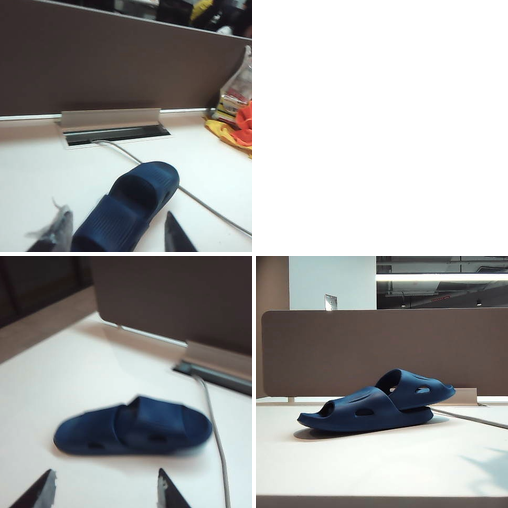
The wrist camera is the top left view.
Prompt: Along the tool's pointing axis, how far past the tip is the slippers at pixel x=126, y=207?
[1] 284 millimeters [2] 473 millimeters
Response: [1]

